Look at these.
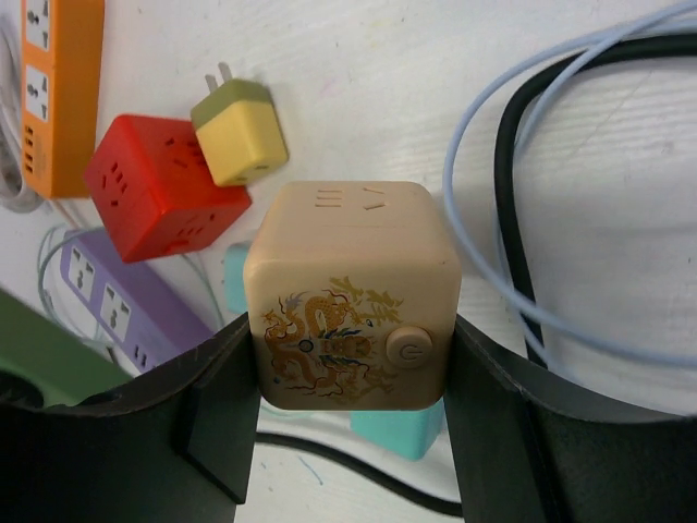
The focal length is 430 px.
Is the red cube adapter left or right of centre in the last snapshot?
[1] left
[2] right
[1] left
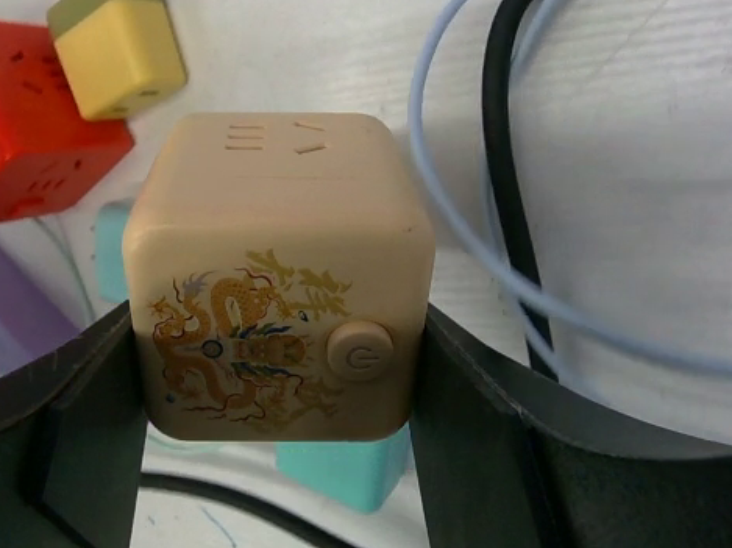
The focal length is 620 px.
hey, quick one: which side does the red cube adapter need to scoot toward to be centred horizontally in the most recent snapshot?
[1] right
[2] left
[1] right
